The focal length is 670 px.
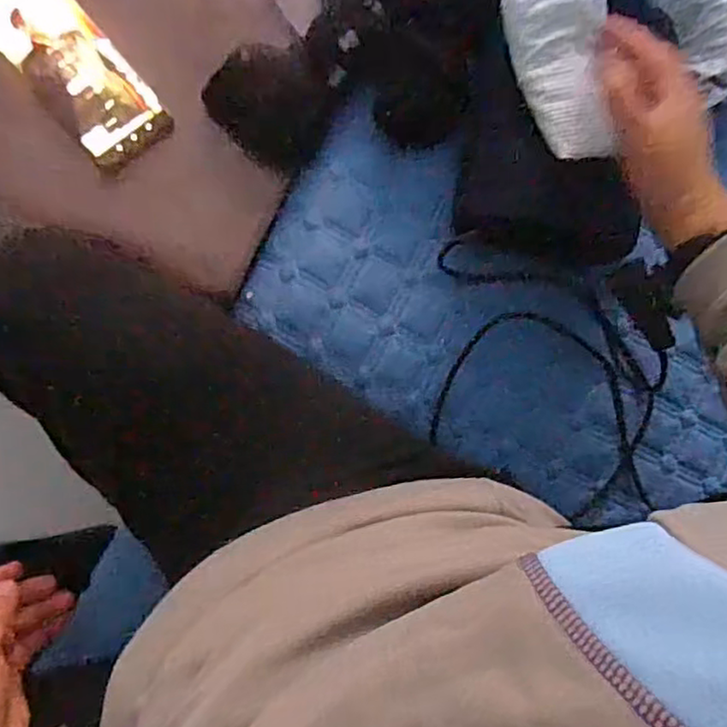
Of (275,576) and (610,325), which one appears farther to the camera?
(610,325)

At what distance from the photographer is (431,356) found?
1.905ft

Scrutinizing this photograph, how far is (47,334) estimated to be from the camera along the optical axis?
0.54m

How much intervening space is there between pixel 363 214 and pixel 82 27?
10.59 inches

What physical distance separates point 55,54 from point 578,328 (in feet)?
1.61

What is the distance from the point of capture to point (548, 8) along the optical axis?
53.5cm

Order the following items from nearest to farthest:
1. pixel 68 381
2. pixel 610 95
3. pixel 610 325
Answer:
1. pixel 610 95
2. pixel 68 381
3. pixel 610 325

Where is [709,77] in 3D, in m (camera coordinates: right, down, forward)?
(0.303, -0.248, 0.594)

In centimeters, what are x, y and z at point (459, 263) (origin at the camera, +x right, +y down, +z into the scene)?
(8.3, -8.3, 57.9)

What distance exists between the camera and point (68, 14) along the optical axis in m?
0.59

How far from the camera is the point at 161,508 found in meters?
0.55

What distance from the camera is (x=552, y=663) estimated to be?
180 millimetres

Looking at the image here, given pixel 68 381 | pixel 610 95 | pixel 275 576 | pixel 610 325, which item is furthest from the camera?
pixel 610 325

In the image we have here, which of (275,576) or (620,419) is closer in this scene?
(275,576)

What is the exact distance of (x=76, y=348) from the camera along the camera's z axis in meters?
0.55

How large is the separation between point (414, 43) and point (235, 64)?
149mm

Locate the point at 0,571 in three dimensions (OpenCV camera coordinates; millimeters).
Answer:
(-278, 162, 526)

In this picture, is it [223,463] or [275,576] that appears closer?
[275,576]

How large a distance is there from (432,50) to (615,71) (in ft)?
0.54

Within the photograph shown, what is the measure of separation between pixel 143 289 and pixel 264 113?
18.0cm

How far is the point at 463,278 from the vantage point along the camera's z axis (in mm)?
580

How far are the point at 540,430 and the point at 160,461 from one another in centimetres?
32.5

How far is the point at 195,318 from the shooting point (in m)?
0.58
